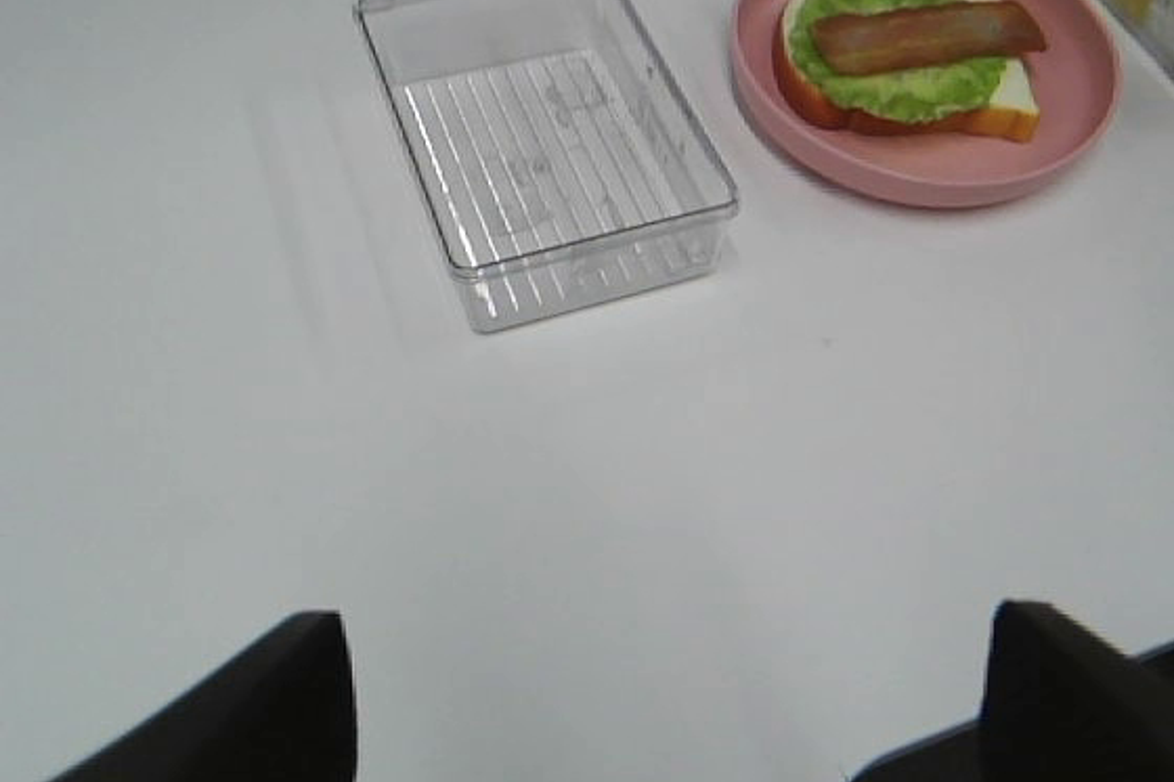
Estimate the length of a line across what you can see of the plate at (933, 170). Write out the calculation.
Physical size ≈ 20.3 cm
Edges: (734, 78), (1120, 78)
Size in pixels = 1120 − 734 = 386 px
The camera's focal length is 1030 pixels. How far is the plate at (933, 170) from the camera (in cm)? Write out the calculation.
Distance = focal length × physical size ÷ size in pixels = 1030 × 20.3 ÷ 386 = 54.2 cm
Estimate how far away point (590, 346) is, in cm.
47.0
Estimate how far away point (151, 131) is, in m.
0.523
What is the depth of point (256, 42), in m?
0.565
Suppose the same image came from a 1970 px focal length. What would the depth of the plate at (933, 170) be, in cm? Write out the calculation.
Distance = focal length × physical size ÷ size in pixels = 1970 × 20.3 ÷ 386 = 103.6 cm
